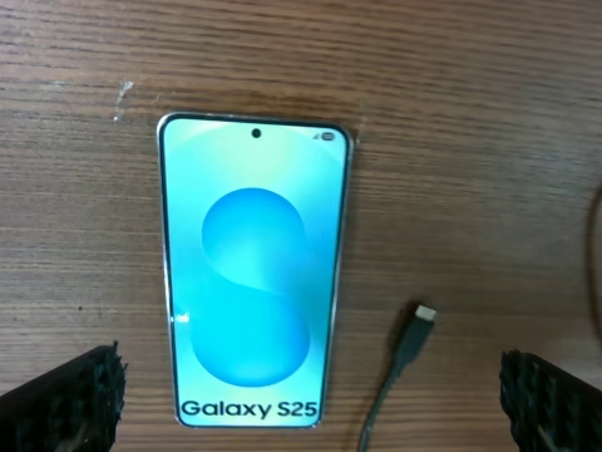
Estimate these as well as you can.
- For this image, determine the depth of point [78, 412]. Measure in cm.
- 8.1 cm from the camera.
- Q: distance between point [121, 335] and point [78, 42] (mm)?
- 118 mm or so.
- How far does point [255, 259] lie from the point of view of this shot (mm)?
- 164 mm or so.
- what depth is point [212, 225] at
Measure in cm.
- 15.9 cm from the camera.
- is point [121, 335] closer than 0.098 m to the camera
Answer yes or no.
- no
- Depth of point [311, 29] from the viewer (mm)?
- It's 143 mm away.
